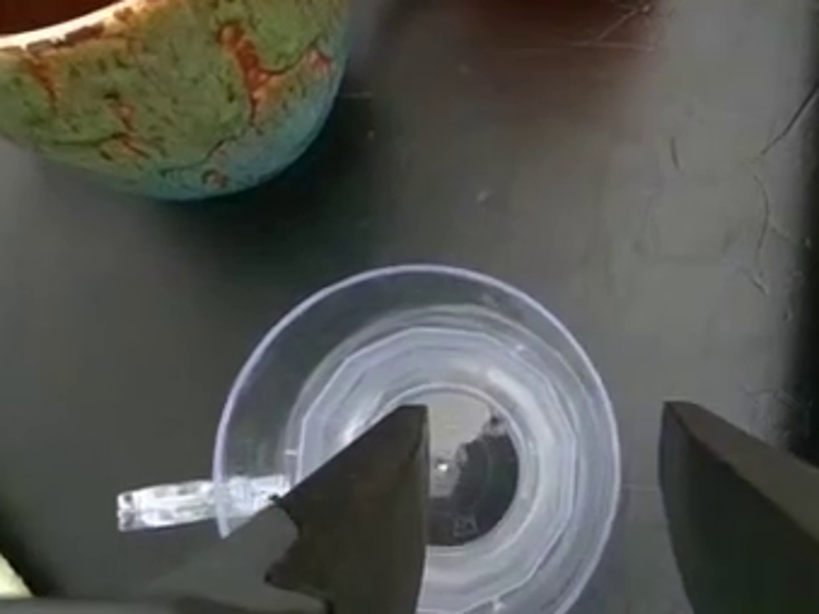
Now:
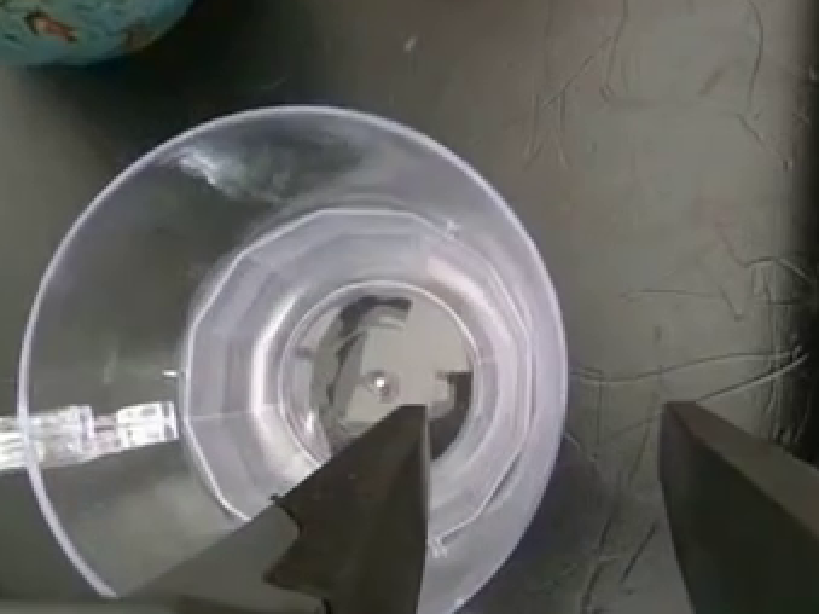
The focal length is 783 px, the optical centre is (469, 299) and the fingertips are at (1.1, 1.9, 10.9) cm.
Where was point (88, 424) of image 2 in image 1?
[247, 490]
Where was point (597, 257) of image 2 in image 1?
[635, 377]
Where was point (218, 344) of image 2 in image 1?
[319, 429]
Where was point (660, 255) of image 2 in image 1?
[683, 379]
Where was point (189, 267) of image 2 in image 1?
[298, 370]
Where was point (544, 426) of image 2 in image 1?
[587, 518]
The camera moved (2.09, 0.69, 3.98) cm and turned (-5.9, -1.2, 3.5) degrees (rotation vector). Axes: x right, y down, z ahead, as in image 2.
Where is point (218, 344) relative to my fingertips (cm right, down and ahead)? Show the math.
Match in image 1: (319, 429)
Lens distortion: small
Without the rotation = (319, 429) rotated by (5.9, 1.2, -3.5) degrees = (343, 355)
Parallax in x = 343 - 218 = 125 px
Pixels from centre = 343 - 469 = -126 px
Depth = (focal length * move right - pixels from centre * move ahead) / parallax = (783 * 2.09 - (-126) * 3.98) / 125 = (1636.47 - (-501.48)) / 125 = 2137.95 / 125 = 17.1 cm
Right of the camera = (x - centre x) * depth / focal length = (218 - 469) * 17.1 / 783 = -5.5 cm
Down from the camera = (y - centre y) * depth / focal length = (344 - 299) * 17.1 / 783 = 1.0 cm
From the fingertips = (right, down, depth) - fingertips = (-5.5, 1.0, 17.1) - (1.1, 1.9, 10.9) = (-6.6, -0.9, 6.2) cm
Between the fingers? no
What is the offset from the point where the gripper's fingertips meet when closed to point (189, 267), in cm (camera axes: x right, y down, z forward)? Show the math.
Match in image 1: (298, 370)
Lens distortion: small
Without the rotation = (298, 370) rotated by (5.9, 1.2, -3.5) degrees = (318, 299)
Parallax in x = 318 - 189 = 129 px
Pixels from centre = 318 - 469 = -151 px
Depth = (focal length * move right - pixels from centre * move ahead) / parallax = (783 * 2.09 - (-151) * 3.98) / 129 = (1636.47 - (-600.98)) / 129 = 2237.45 / 129 = 17.3 cm
Right of the camera = (x - centre x) * depth / focal length = (189 - 469) * 17.3 / 783 = -6.2 cm
Down from the camera = (y - centre y) * depth / focal length = (267 - 299) * 17.3 / 783 = -0.7 cm
From the fingertips = (right, down, depth) - fingertips = (-6.2, -0.7, 17.3) - (1.1, 1.9, 10.9) = (-7.3, -2.6, 6.4) cm
Between the fingers? no
